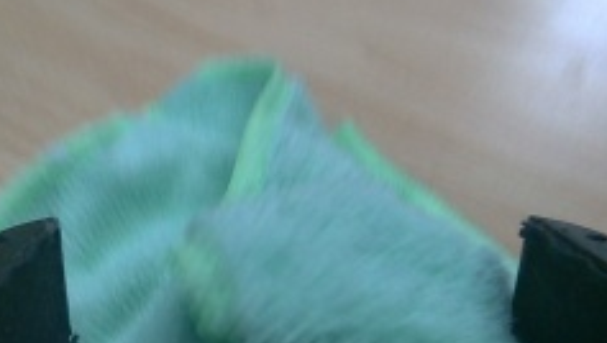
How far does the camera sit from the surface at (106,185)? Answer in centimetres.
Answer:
14.4
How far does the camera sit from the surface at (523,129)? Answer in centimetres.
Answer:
19.7
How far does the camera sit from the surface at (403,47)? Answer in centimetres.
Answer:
22.1
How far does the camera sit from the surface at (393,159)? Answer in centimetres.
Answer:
18.4
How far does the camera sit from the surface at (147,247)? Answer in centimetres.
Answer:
13.3
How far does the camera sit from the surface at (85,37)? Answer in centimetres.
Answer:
21.5
